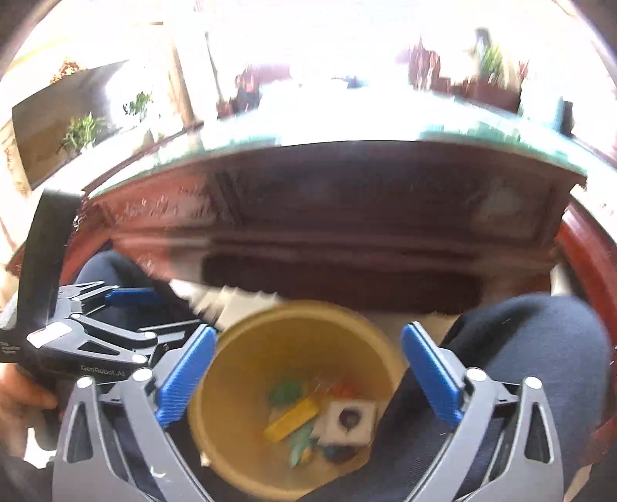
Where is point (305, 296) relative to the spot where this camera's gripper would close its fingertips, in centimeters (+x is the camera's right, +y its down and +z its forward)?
(-0.3, 2.0, 23.2)

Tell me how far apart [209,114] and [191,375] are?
9.586 ft

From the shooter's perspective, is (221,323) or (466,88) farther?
(466,88)

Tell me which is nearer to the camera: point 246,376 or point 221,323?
point 246,376

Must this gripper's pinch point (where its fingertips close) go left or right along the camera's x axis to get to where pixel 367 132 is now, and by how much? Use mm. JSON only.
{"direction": "right", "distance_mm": 55}

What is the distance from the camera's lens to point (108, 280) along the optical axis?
209 mm

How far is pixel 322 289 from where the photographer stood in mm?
344

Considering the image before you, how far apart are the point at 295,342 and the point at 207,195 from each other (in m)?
0.285

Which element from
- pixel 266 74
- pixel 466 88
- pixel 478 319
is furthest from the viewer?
pixel 266 74

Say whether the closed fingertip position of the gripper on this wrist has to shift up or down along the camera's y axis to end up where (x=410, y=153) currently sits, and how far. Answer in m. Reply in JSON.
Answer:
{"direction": "up", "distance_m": 0.138}

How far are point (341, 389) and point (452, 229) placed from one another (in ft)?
1.272

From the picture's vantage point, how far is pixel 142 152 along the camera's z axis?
1.361 m

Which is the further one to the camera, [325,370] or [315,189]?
[325,370]

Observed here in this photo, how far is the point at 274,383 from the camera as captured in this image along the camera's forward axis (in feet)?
1.478

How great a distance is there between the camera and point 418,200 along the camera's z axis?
23.4 centimetres

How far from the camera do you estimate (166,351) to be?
113 millimetres

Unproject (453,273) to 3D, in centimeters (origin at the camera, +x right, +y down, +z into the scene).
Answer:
(18.8, 1.9, 26.4)

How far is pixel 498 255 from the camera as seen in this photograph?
23.0 cm

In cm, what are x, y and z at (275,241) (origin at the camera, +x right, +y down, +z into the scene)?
(-4.5, -2.5, 33.2)

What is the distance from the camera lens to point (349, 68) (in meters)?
1.755

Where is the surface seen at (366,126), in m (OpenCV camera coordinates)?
(0.057, -0.127, 0.197)

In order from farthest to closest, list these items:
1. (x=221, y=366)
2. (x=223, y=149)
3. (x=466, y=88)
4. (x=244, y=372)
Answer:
(x=466, y=88)
(x=244, y=372)
(x=221, y=366)
(x=223, y=149)

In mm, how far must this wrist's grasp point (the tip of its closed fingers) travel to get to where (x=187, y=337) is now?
79

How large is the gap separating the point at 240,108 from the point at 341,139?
7.624 ft

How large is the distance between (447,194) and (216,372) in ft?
1.282

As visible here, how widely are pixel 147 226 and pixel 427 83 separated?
2.480 m

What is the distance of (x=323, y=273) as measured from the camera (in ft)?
1.083
